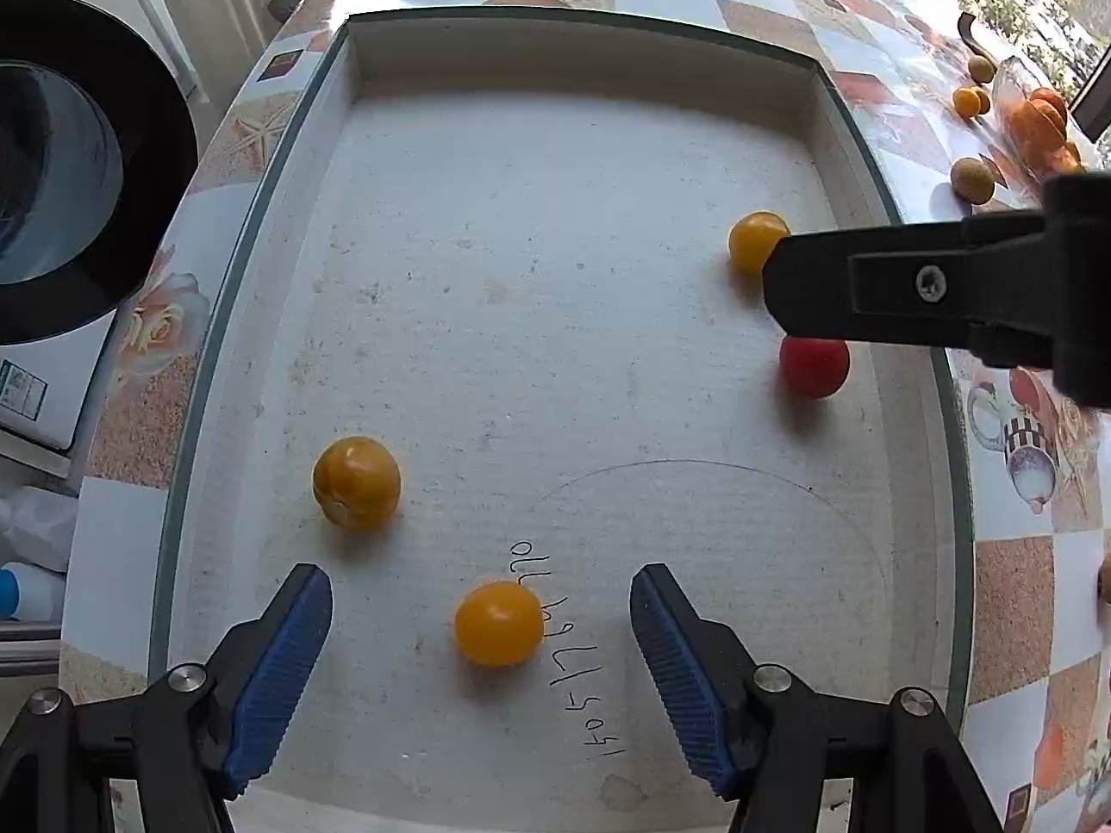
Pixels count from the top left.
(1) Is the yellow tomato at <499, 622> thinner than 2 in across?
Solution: Yes.
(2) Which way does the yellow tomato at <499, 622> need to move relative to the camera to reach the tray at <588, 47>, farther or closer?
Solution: farther
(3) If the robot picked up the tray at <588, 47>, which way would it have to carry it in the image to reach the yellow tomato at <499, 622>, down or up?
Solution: down
